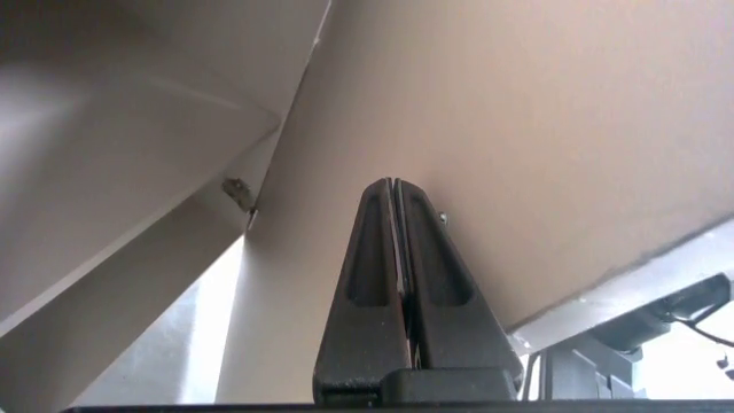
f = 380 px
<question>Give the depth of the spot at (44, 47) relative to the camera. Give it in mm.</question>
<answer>407 mm</answer>
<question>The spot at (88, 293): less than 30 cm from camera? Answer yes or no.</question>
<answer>no</answer>
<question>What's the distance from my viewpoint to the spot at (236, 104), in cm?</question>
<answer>49.3 cm</answer>
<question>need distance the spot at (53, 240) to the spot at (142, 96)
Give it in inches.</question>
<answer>7.9 in</answer>
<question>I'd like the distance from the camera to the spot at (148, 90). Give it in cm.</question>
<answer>44.0 cm</answer>
